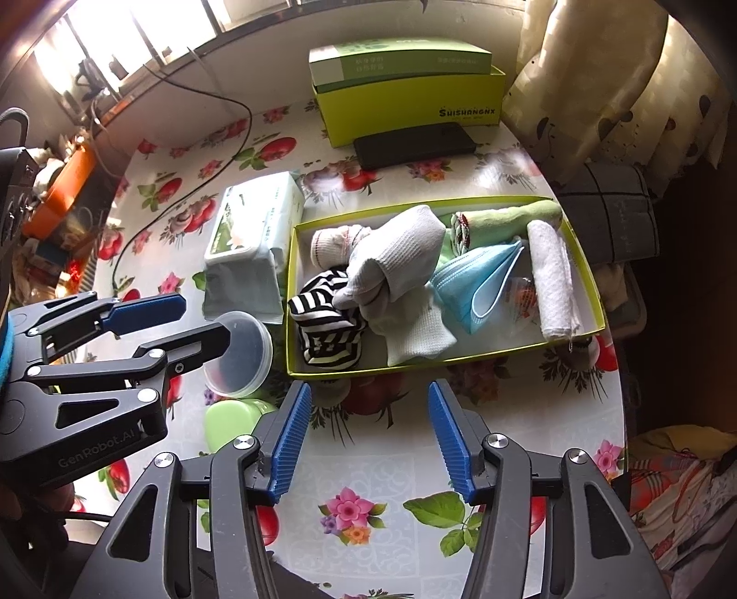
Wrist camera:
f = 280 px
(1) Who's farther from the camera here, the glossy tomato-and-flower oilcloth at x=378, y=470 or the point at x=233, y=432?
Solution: the glossy tomato-and-flower oilcloth at x=378, y=470
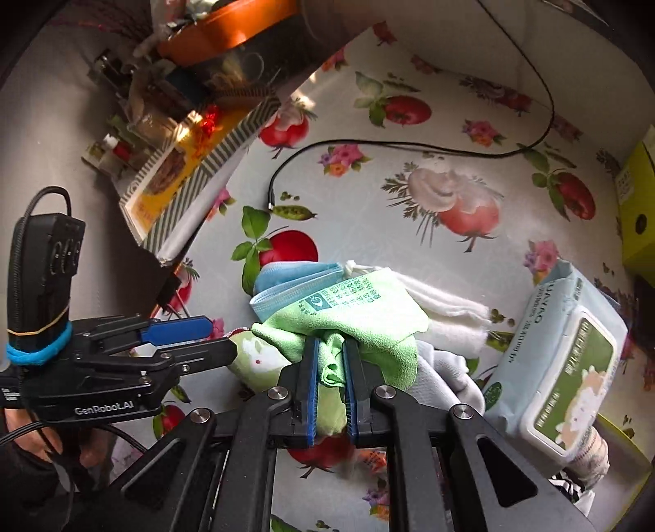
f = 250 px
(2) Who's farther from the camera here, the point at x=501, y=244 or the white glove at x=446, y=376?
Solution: the point at x=501, y=244
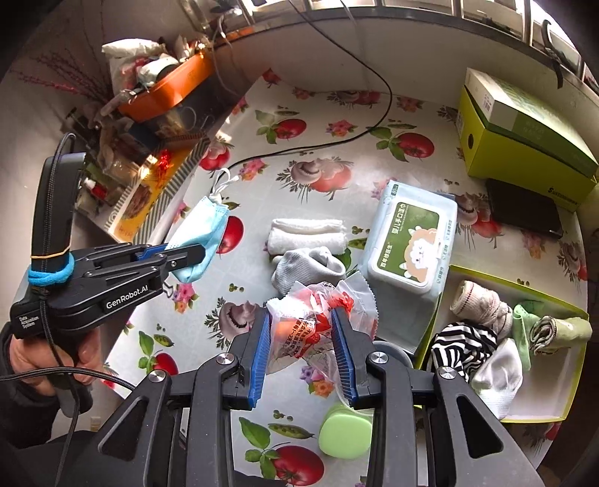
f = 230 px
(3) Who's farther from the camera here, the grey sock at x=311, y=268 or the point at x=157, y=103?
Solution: the point at x=157, y=103
